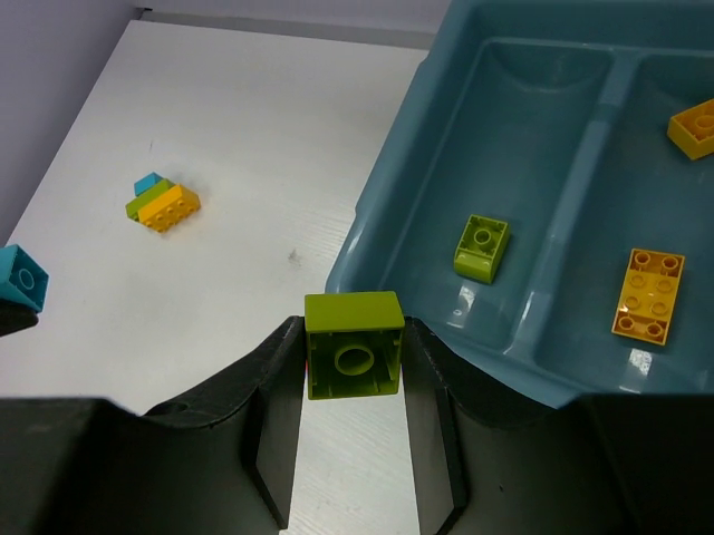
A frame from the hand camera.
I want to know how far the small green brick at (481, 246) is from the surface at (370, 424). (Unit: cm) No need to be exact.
17 cm
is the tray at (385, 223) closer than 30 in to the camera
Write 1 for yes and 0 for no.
1
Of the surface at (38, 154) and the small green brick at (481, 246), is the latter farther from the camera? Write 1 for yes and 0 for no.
0
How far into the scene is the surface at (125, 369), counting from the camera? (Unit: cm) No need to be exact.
49 cm
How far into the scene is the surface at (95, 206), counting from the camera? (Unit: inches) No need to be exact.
23 in
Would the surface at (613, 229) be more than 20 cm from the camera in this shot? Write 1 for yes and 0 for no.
1
